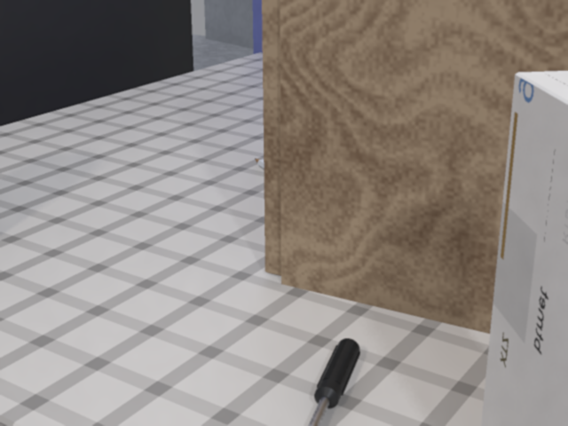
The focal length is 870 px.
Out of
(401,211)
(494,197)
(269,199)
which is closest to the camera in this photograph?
(494,197)

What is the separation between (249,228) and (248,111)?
1.059 feet

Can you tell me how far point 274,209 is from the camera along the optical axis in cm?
52.8

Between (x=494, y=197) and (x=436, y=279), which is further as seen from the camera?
(x=436, y=279)

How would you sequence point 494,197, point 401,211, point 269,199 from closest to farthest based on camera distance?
point 494,197
point 401,211
point 269,199

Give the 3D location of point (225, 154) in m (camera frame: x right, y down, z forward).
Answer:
(-0.052, -0.052, 0.781)

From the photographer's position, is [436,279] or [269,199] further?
[269,199]

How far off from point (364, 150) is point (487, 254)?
0.087 meters

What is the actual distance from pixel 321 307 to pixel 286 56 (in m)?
0.147

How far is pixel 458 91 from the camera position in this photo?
443 millimetres

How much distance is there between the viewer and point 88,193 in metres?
0.690

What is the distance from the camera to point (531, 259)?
30.6 centimetres

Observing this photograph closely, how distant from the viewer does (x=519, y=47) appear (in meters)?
0.421

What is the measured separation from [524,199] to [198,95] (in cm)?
71.4

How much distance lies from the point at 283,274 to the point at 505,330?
0.219 meters

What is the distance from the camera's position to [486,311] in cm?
47.6

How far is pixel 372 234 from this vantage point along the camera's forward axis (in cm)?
49.5

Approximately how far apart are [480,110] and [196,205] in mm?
283

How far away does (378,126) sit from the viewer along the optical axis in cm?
47.1

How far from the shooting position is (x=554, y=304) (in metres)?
0.289

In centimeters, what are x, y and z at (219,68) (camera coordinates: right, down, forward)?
(-8.3, -18.6, 111.7)

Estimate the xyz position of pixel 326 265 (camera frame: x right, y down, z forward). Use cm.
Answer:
(2.5, 3.1, 51.7)

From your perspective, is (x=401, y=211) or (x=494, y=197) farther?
(x=401, y=211)
